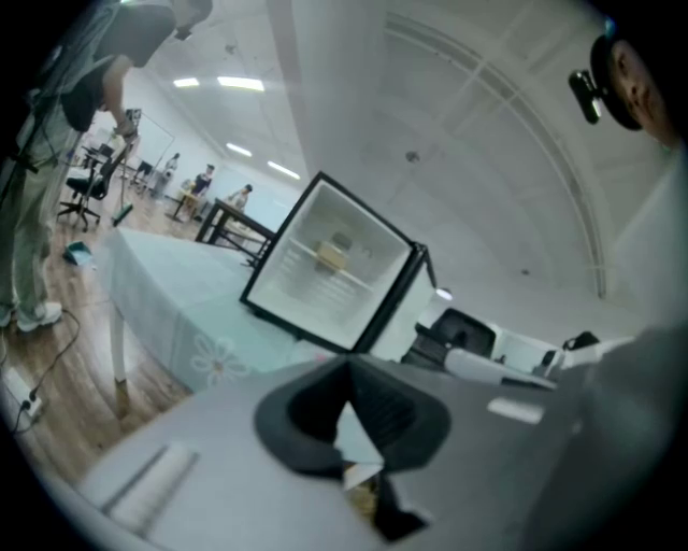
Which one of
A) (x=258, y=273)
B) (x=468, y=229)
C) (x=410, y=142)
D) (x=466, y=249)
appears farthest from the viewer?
(x=466, y=249)

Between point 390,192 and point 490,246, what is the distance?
8.058 feet

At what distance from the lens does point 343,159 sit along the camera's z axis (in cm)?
277.8

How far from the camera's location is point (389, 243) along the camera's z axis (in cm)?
57.8

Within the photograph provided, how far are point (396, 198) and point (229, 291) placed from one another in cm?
358.3

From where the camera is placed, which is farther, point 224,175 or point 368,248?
point 224,175

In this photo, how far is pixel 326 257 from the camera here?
1.597ft

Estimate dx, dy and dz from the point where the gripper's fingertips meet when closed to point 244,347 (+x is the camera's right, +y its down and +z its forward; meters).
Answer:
(-0.226, 0.100, 0.196)

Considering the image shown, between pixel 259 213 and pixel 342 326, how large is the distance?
4.53 m

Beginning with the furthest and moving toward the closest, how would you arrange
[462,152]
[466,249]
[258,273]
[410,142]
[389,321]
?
[466,249] > [410,142] > [462,152] > [389,321] > [258,273]

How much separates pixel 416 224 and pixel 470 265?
1815 mm

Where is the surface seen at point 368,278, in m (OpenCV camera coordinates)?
(0.102, 0.005, 0.686)

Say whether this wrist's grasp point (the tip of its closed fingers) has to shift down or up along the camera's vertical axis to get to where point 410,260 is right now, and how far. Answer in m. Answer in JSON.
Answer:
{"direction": "up", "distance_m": 0.107}

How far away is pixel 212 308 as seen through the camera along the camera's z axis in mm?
343

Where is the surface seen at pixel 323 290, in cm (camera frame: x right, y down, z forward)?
(-9.1, 5.6, 68.6)

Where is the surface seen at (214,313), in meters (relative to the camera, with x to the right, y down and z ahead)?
(-0.319, 0.090, 0.332)

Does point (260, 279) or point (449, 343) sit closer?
point (260, 279)

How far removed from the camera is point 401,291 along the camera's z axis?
499 mm

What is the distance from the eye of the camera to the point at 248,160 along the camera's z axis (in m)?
3.74

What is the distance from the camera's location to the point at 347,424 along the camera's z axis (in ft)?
0.96

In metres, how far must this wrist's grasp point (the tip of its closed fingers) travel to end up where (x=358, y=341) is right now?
0.45

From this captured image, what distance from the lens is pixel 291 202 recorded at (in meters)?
4.22

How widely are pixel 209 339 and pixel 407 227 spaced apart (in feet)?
14.27

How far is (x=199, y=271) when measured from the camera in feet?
1.47

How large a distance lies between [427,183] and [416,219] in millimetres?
1071

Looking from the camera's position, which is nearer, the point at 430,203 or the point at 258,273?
the point at 258,273

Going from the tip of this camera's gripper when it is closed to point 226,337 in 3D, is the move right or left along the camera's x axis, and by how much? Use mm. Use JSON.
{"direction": "left", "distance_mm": 263}
